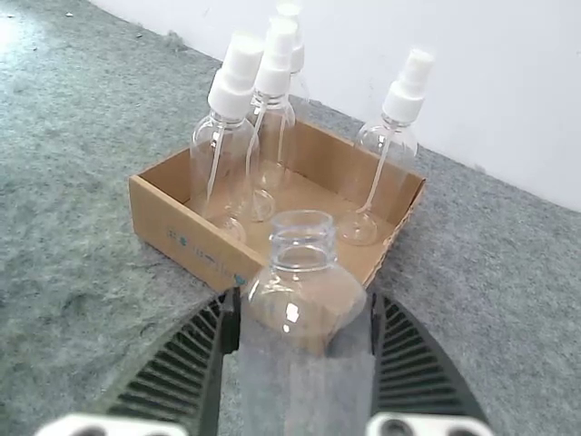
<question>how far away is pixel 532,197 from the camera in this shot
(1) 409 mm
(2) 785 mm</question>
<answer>1</answer>
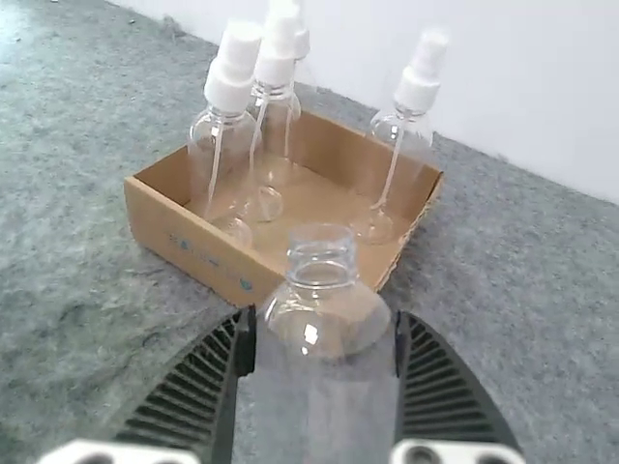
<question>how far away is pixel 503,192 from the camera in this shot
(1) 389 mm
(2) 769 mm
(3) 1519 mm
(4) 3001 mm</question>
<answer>1</answer>
